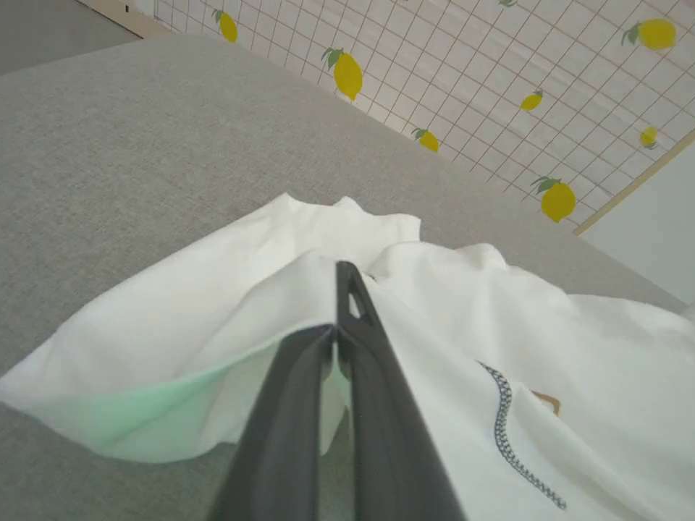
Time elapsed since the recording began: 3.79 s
Hey, which is nearer the camera, the garment at <582, 377> or pixel <59, 180>? Answer in a sentence.
Of the two, the garment at <582, 377> and pixel <59, 180>, the one nearest the camera is pixel <59, 180>.
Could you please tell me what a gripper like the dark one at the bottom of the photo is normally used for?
Grasping and moving objects
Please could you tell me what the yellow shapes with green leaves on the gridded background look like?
Lemons
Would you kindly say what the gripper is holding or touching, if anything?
The gripper appears to be pinching a piece of white cloth between its fingertips.
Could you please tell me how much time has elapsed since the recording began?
3.79 s
